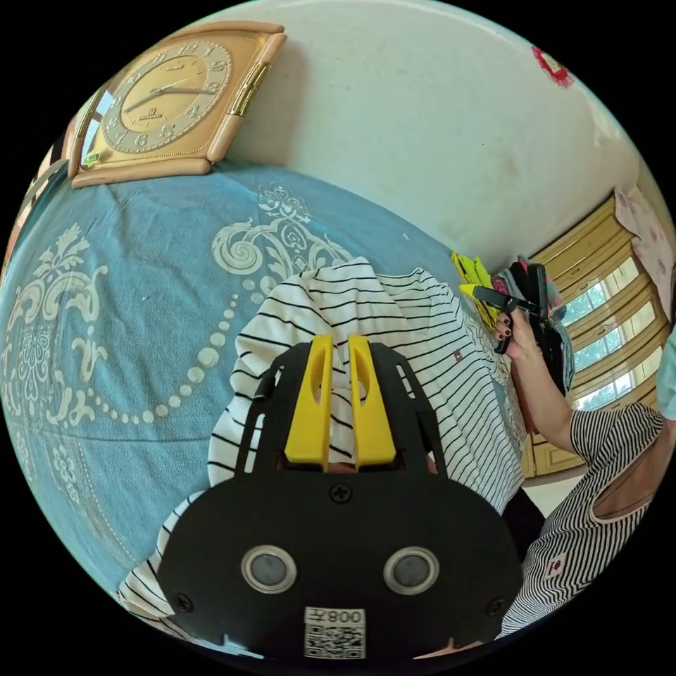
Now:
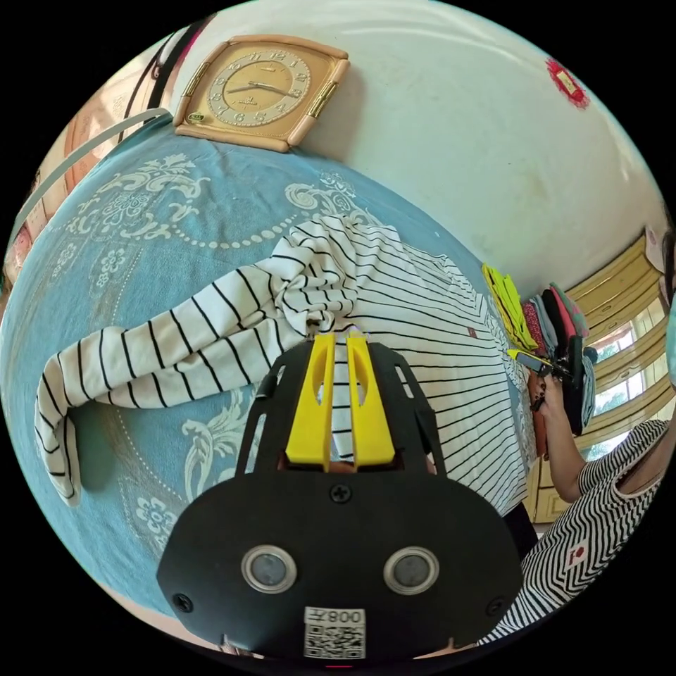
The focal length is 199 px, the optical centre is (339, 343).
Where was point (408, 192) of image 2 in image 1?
[367, 188]
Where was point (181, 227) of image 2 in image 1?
[98, 392]
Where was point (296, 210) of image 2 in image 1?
[235, 283]
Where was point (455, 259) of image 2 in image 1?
[428, 262]
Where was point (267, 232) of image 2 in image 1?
[205, 353]
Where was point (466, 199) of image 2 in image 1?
[432, 187]
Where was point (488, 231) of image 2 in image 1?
[455, 216]
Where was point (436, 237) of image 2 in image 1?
[406, 241]
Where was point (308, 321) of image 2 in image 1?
hidden
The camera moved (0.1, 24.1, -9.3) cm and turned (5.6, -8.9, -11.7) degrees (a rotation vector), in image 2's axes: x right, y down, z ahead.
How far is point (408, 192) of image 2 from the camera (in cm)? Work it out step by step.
Same point in image 1: (367, 188)
Lens distortion: too large to triangulate
Estimated depth ≈ 85.9 cm
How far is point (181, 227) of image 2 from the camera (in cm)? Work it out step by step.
Same point in image 1: (98, 392)
Lens distortion: too large to triangulate
Estimated depth ≈ 27.1 cm
